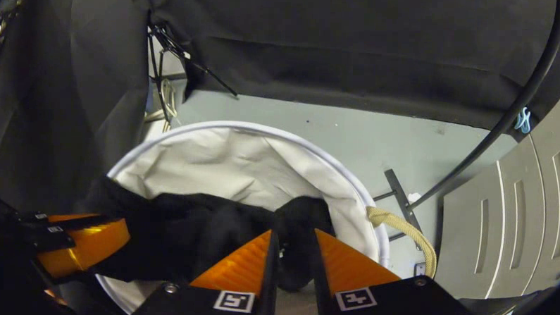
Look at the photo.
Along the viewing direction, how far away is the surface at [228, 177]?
About 430mm.
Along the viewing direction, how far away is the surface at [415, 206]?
About 617mm.
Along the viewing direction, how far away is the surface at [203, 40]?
About 795mm.
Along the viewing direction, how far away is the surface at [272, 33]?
About 712mm.
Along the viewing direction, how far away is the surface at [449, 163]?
About 773mm.
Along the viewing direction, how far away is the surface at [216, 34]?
About 753mm.
